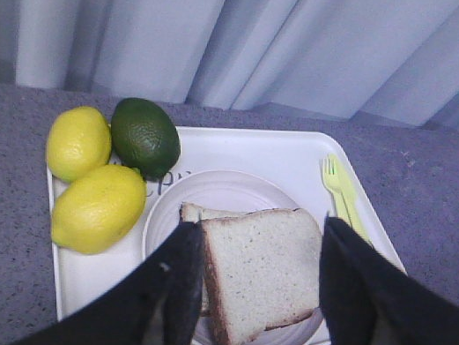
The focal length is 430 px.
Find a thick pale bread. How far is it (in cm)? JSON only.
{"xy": [262, 253], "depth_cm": 39.7}
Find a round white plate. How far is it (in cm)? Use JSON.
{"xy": [219, 190], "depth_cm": 48.7}
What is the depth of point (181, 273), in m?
0.090
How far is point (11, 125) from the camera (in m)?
0.419
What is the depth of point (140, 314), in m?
0.071
